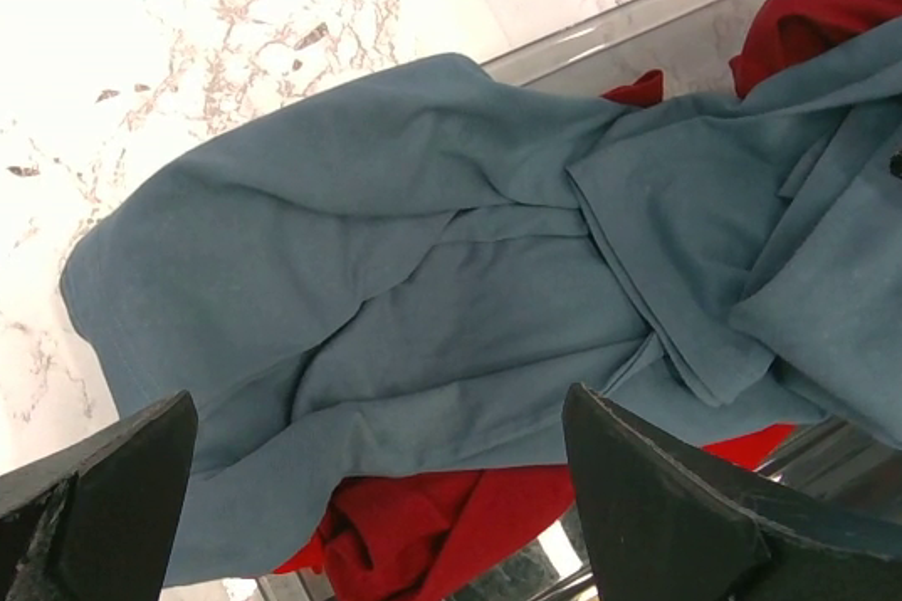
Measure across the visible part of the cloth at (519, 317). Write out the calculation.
Actual size ~ 18.9 cm
Opposite edges: (468, 61), (548, 463)
Size in pixels = sqrt((548 - 468)**2 + (463 - 61)**2) = 410 px
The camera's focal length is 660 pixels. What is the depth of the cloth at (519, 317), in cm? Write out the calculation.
Depth = focal length * actual size / size in pixels = 660 * 18.9 / 410 = 30.4 cm
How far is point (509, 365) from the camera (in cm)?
33.1
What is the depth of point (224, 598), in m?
0.333
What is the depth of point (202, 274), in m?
0.271
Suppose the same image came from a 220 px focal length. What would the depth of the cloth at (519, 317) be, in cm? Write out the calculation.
Depth = focal length * actual size / size in pixels = 220 * 18.9 / 410 = 10.1 cm
